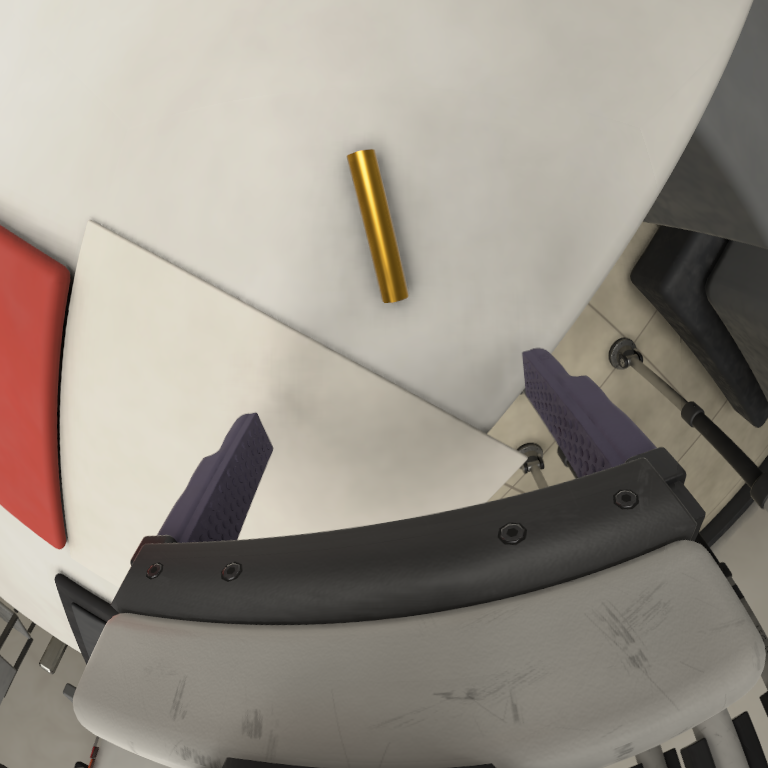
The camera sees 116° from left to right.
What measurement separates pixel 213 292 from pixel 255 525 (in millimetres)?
154

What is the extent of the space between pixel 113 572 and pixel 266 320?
0.330m

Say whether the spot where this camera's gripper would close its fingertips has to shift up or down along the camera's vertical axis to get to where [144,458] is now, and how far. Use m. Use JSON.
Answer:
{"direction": "down", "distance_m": 0.041}

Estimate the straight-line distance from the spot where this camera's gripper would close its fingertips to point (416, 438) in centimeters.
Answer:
5.3

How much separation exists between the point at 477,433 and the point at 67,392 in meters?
0.260

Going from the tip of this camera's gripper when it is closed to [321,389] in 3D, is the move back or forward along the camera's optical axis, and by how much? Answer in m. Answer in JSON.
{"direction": "forward", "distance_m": 0.034}

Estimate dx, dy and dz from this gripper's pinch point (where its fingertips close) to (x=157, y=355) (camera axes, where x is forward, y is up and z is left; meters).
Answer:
(0.026, 0.023, 0.124)

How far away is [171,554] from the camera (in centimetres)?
6.7

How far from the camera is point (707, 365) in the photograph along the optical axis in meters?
0.884

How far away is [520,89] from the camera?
12.3 cm

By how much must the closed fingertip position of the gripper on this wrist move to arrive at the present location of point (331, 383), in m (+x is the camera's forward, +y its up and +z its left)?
(0.032, 0.008, 0.028)

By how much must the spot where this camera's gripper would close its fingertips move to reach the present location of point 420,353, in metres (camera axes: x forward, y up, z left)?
(0.028, 0.023, -0.015)

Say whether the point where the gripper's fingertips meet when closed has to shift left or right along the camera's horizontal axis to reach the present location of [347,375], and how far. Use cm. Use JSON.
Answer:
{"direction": "left", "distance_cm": 2.0}

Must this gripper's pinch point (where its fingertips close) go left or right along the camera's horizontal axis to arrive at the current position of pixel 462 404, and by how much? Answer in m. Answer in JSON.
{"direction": "right", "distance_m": 0.038}

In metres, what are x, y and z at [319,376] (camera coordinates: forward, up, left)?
(0.183, 0.004, 0.031)

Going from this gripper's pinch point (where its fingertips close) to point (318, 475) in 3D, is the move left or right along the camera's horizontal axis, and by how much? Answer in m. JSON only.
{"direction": "left", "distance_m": 0.040}

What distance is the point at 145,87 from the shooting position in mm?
118

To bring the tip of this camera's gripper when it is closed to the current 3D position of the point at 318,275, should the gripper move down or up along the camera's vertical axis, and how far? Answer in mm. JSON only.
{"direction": "up", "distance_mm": 57}

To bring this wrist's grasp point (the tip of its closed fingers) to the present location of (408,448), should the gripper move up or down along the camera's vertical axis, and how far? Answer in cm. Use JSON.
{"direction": "down", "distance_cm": 2.7}

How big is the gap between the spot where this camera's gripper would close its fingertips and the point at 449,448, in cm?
6.5
